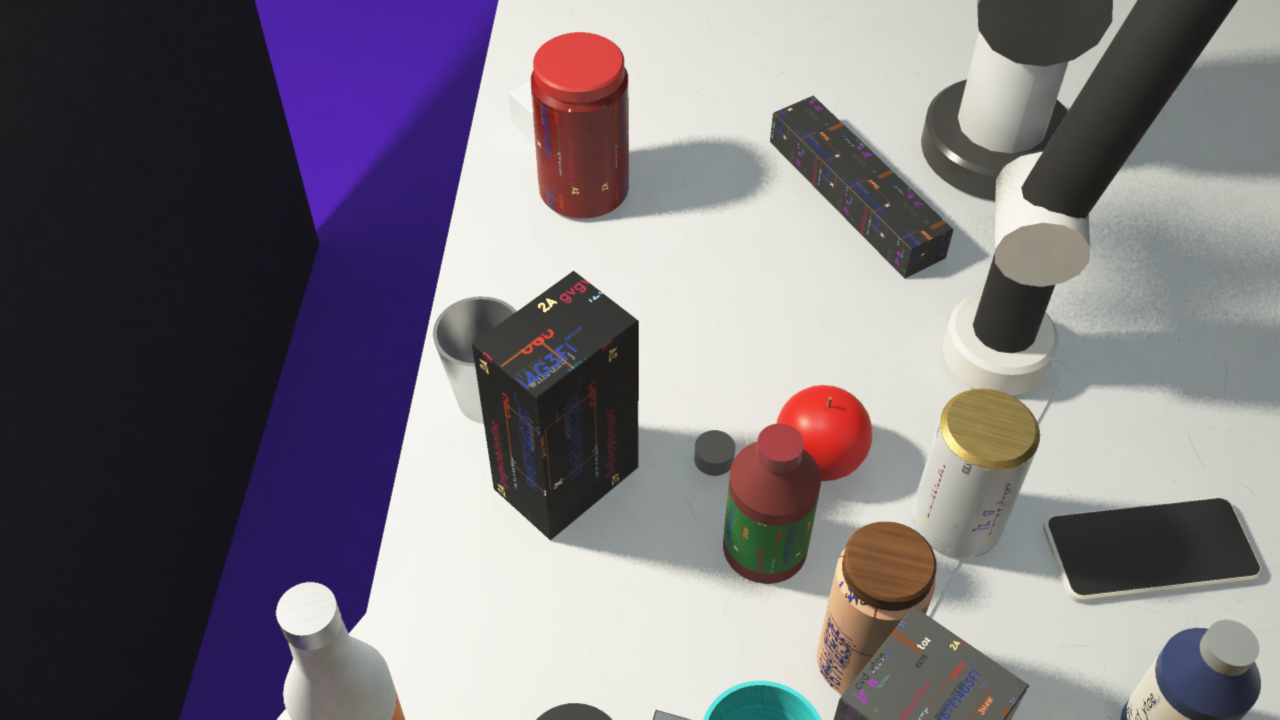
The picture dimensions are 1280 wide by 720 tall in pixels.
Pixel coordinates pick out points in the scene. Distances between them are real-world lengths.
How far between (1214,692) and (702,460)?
0.38m

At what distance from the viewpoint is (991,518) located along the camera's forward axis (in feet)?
3.06

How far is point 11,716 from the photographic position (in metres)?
1.19

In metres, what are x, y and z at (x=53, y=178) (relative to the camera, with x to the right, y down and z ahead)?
(-0.520, -0.161, 1.208)

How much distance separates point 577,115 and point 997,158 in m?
0.38

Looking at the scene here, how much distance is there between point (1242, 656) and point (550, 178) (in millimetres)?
649

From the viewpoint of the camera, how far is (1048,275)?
3.156 feet

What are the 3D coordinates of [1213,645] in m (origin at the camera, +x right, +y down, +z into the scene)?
(0.337, 0.168, 0.800)

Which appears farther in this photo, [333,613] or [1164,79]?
[1164,79]

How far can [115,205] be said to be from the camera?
133.9 cm

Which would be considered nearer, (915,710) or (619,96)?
(915,710)

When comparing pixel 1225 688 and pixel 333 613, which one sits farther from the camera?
pixel 1225 688

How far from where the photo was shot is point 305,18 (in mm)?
2391

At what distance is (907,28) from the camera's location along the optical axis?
4.434ft

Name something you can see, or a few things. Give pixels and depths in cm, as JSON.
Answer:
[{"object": "box", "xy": [860, 186], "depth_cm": 116.2}]

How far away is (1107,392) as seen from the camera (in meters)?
1.07

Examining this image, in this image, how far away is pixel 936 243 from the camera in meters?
1.13

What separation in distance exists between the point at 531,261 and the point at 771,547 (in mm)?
363
